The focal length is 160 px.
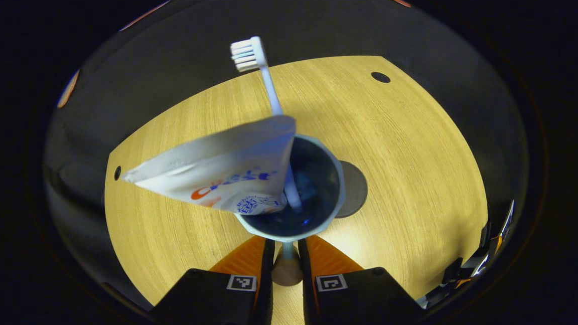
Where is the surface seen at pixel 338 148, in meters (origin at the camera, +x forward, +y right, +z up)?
(0.283, 0.090, 0.030)

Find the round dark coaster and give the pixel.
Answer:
[355, 187]

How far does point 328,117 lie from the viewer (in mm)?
308

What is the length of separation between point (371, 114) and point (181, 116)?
47.5 cm

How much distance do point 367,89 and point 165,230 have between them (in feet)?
2.02

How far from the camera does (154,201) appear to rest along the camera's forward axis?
0.27 metres

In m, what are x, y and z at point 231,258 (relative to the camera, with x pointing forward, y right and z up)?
(0.082, -0.037, -0.070)

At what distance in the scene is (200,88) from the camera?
345 mm

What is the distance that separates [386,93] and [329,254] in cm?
43.9

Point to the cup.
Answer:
(333, 200)

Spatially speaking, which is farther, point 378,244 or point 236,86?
point 236,86

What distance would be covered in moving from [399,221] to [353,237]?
96 millimetres

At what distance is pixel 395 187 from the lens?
24.5cm

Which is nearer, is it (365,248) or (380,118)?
(365,248)

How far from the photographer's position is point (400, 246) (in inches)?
7.95

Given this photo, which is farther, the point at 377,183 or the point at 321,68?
the point at 321,68

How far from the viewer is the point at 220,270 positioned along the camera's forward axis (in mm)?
66

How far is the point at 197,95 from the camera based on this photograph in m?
0.36

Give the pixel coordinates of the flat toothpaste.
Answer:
(221, 170)

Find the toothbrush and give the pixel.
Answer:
(265,80)

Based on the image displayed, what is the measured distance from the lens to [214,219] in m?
0.25
